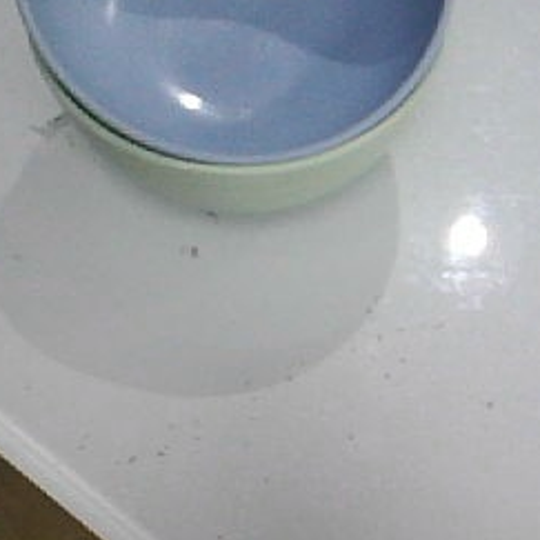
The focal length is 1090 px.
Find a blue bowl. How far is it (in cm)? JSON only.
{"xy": [232, 14], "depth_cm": 39.1}
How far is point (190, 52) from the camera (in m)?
0.387
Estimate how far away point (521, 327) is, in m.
0.369
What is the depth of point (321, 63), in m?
0.386
